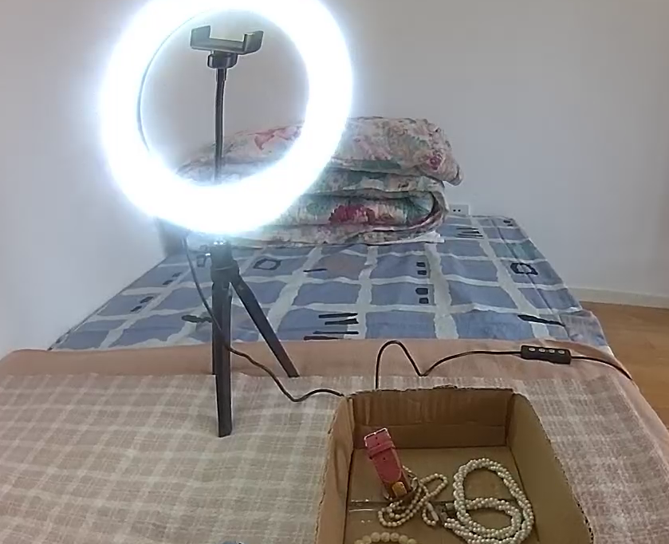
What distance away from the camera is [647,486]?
34.6cm

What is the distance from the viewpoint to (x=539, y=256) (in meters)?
1.162

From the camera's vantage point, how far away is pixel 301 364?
63.4 centimetres

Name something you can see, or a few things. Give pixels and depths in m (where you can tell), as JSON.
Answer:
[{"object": "lit ring light", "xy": [226, 103]}, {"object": "blue patterned mattress", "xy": [374, 297], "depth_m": 0.916}]

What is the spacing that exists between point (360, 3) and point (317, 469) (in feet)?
5.175

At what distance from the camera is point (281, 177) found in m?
0.473

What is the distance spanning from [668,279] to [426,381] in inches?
61.44

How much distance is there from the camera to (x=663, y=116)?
143.6 cm

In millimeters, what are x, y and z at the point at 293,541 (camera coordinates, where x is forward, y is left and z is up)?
(348, 41, -207)

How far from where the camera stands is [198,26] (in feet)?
1.442

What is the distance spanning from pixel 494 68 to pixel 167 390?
4.757ft

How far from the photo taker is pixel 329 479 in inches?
13.47

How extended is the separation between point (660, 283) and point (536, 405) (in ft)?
4.960

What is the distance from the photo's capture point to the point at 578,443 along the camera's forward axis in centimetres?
42.8

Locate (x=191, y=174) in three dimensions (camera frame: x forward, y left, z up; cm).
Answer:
(124.4, 37.8, 26.8)

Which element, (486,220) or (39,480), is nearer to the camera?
(39,480)

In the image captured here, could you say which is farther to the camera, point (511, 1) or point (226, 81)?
point (226, 81)

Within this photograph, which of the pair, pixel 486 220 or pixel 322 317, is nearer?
pixel 322 317
